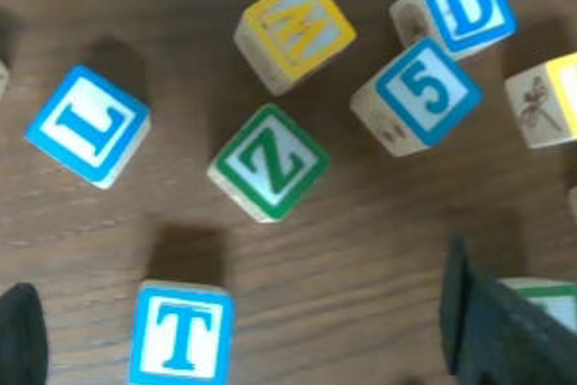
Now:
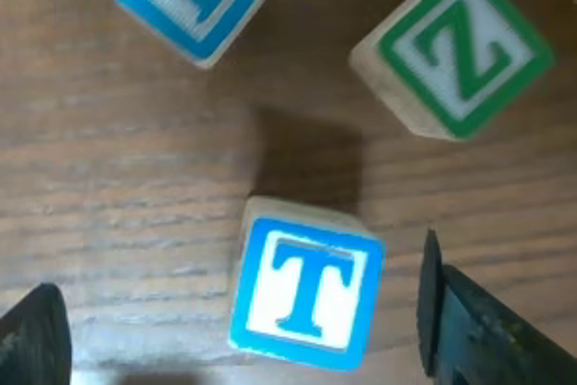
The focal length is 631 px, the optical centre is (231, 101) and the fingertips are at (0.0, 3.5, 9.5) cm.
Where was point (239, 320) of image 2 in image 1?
[135, 365]
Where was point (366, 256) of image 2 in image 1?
[222, 307]
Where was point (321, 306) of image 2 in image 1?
[193, 347]
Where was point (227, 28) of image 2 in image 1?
[115, 158]
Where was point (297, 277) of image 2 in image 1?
[174, 328]
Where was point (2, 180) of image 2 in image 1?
out of view
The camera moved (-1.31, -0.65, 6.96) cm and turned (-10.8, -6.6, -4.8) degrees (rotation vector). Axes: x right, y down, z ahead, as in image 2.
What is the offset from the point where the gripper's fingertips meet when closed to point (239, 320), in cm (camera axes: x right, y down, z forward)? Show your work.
In image 1: (135, 365)
Lens distortion: small
Corrected for the turn = (135, 365) rotated by (10.8, 6.6, 4.8) degrees = (196, 227)
Disparity in y = 227 - 320 = -93 px
Pixels from centre = 227 - 101 = 126 px
Depth = (focal length * move down - pixels from centre * move ahead) / disparity = (631 * (-0.65) - 126 * 6.96) / (-93) = (-410.15 - 876.96) / (-93) = -1287.11 / (-93) = 13.8 cm
Right of the camera = (x - centre x) * depth / focal length = (239 - 231) * 13.8 / 631 = 0.2 cm
Down from the camera = (y - centre y) * depth / focal length = (320 - 101) * 13.8 / 631 = 4.8 cm
Offset = (right, down, depth) - fingertips = (0.2, 4.8, 13.8) - (0.0, 3.5, 9.5) = (0.2, 1.3, 4.3) cm
Between the fingers? no
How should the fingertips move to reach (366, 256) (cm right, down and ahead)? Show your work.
In image 1: (222, 307)
Lens distortion: small
Corrected for the turn = (222, 307) rotated by (10.8, 6.6, 4.8) degrees = (282, 184)
Disparity in x = 282 - 366 = -84 px
Pixels from centre = 282 - 231 = 51 px
Depth = (focal length * move right - pixels from centre * move ahead) / disparity = (631 * (-1.31) - 51 * 6.96) / (-84) = (-826.61 - 354.96) / (-84) = -1181.57 / (-84) = 14.1 cm
Right of the camera = (x - centre x) * depth / focal length = (366 - 231) * 14.1 / 631 = 3.0 cm
Down from the camera = (y - centre y) * depth / focal length = (256 - 101) * 14.1 / 631 = 3.5 cm
Offset = (right, down, depth) - fingertips = (3.0, 3.5, 14.1) - (0.0, 3.5, 9.5) = (3.0, 0.0, 4.6) cm
Between the fingers? no
